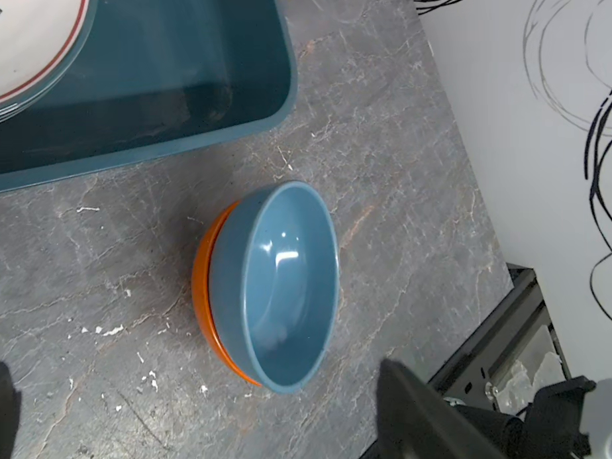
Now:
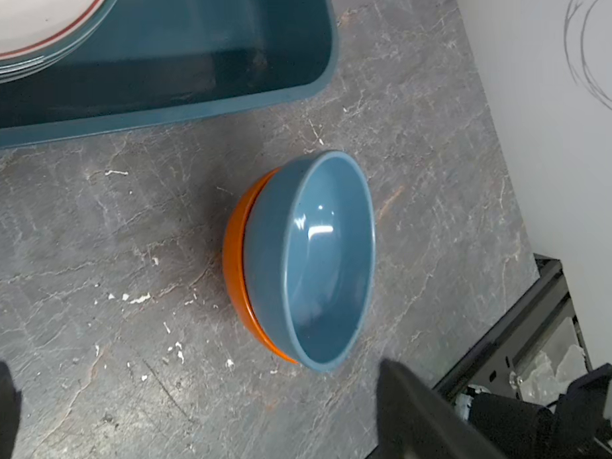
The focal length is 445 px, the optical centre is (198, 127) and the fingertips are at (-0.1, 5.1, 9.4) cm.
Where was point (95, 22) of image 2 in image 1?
[61, 70]
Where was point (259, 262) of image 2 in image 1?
[222, 292]
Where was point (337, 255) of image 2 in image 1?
[303, 279]
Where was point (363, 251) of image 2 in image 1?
[327, 275]
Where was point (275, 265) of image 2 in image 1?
[236, 296]
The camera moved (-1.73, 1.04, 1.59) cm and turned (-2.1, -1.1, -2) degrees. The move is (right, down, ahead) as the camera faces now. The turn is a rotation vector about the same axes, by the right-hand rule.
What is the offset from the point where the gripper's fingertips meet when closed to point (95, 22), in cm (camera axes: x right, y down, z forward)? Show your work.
Match in image 1: (61, 70)
Lens distortion: small, but non-square pixels can throw off triangulation
Depth ~ 23.8 cm
Right of the camera ~ -5.6 cm
Down from the camera ~ -5.2 cm
From the fingertips = (right, down, depth) - fingertips = (-5.6, -5.2, 23.8) - (-0.1, 5.1, 9.4) = (-5.5, -10.3, 14.4) cm
Is that point where the fingertips would close? no
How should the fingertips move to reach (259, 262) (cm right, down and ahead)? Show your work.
Match in image 1: (222, 292)
Lens distortion: small
With the camera's turn undone = (222, 292) rotated by (2.1, 1.1, 2) degrees = (225, 275)
Shift in x = 225 - 259 = -34 px
Pixels from centre = 225 - 198 = 27 px
Depth = (focal length * move right - pixels from centre * move ahead) / shift = (445 * (-1.73) - 27 * 1.59) / (-34) = (-769.85 - 42.93) / (-34) = -812.78 / (-34) = 23.9 cm
Right of the camera ~ 3.2 cm
Down from the camera ~ 6.8 cm
From the fingertips = (right, down, depth) - fingertips = (3.2, 6.8, 23.9) - (-0.1, 5.1, 9.4) = (3.3, 1.7, 14.5) cm
Is that point where the fingertips would close? no
